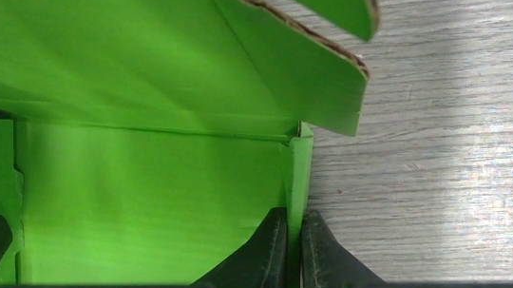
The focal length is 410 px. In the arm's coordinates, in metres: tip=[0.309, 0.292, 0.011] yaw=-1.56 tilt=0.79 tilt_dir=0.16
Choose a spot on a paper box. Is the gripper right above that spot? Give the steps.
Paper box: pixel (136, 84)
Going straight down, the gripper lands at: (293, 218)
Error right in the picture: about -0.037 m
Error up in the picture: about 0.044 m
Picture right, in the arm's axes = (cos(yaw), sin(yaw)) = (cos(-1.56), sin(-1.56)) = (0.011, -1.000)
Picture up, in the arm's axes = (-sin(yaw), cos(yaw)) = (1.000, 0.011)
Move = error right * picture right + error up * picture up = -0.037 * (0.011, -1.000) + 0.044 * (1.000, 0.011) = (0.044, 0.037) m
Goal = tip + move = (0.309, 0.292) + (0.044, 0.037) = (0.353, 0.329) m
Length of the move = sqrt(0.044^2 + 0.037^2) = 0.057 m
Lined up (within 0.02 m)? 0.057 >= 0.02, so no
